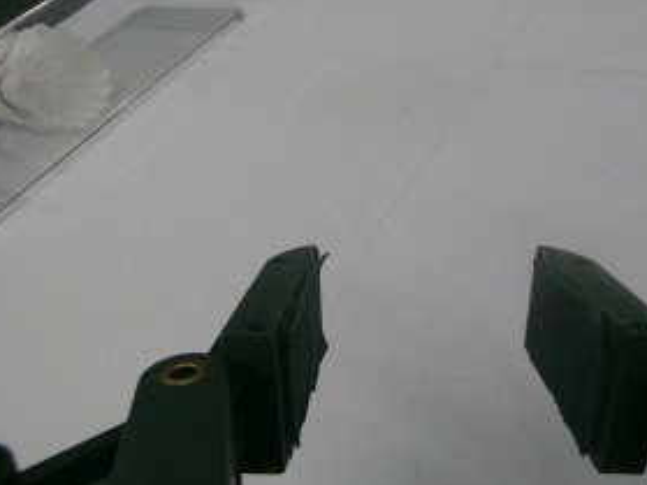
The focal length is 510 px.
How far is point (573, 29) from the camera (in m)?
0.27
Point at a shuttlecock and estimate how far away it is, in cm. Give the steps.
Position in the image: (38, 77)
Opposite edges: (34, 26), (34, 128)
Size in pixels = 128 - 26 = 102 px
True size ≈ 6.7 cm
Distance = focal length × true size / size in pixels = 510 × 6.7 / 102 = 33.5 cm
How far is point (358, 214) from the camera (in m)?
0.22
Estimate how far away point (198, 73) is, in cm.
36.0
